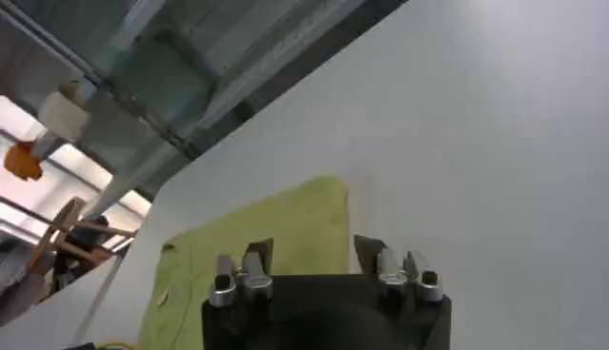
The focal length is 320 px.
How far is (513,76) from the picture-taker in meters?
0.24

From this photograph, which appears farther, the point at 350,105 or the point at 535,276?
the point at 350,105

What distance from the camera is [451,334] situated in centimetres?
16.9

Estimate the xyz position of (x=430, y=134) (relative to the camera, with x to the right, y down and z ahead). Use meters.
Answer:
(0.103, -0.039, 0.266)

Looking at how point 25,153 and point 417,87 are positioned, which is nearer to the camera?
point 417,87

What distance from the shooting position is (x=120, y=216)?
2.57 metres

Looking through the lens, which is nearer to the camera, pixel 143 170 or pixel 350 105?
pixel 350 105

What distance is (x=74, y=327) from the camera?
568 mm

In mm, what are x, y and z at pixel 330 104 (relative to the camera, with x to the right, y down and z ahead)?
(29, -102, 418)

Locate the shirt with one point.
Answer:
(276, 238)

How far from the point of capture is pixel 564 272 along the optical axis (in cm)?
15.3

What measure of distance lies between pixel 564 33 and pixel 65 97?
1443mm

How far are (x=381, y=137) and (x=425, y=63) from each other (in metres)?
0.10

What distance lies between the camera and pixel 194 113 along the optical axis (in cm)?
122.4

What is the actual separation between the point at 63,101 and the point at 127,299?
3.420ft

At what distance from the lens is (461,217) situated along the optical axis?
0.20m

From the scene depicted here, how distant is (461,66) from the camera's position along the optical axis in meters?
0.29

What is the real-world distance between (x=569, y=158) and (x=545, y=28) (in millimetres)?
134
